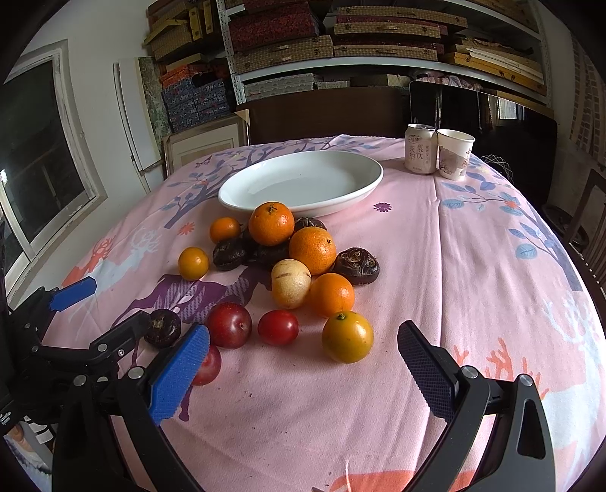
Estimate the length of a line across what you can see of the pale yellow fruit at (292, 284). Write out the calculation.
Physical size ≈ 3.1 cm
Edge pixels: (271, 284), (310, 284)
Apparent size = 310 - 271 = 39 px
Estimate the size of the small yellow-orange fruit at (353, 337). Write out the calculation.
Physical size ≈ 3.6 cm
Edge pixels: (321, 337), (374, 337)
Apparent size = 374 - 321 = 53 px
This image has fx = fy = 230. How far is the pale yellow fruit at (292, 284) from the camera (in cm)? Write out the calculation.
Distance = focal length * physical size / apparent size = 230 * 3.1 / 39 = 18.3 cm
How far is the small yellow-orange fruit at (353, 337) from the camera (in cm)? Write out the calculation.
Distance = focal length * physical size / apparent size = 230 * 3.6 / 53 = 15.6 cm
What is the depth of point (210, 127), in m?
1.140
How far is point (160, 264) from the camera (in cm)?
28.4
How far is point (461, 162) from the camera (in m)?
0.315
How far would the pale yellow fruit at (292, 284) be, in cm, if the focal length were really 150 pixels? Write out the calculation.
Distance = focal length * physical size / apparent size = 150 * 3.1 / 39 = 11.9 cm
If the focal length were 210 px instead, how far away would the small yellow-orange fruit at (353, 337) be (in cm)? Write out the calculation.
Distance = focal length * physical size / apparent size = 210 * 3.6 / 53 = 14.3 cm
